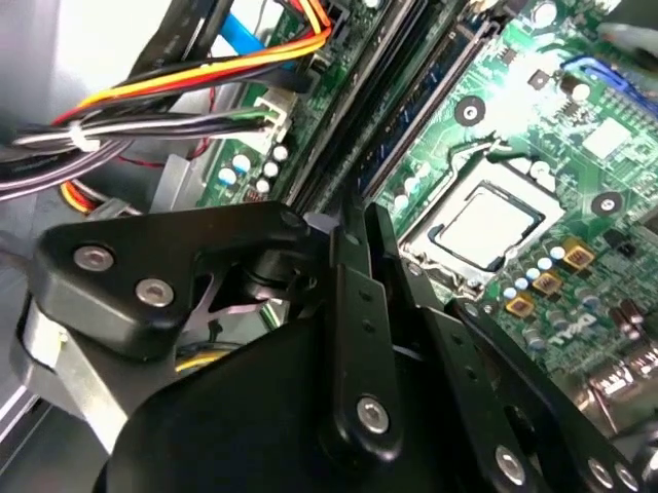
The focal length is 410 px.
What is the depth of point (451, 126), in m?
0.164
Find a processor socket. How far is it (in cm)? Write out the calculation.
Location: (495, 211)
Edge pixels: (445, 269), (526, 176)
Size in pixels = √((526 − 445)² + (269 − 176)²) = 123 px
True size ≈ 5.6 cm
Depth = focal length × true size ÷ size in pixels = 410 × 5.6 ÷ 123 = 18.7 cm
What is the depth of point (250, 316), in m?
0.253
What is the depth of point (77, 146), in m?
0.123
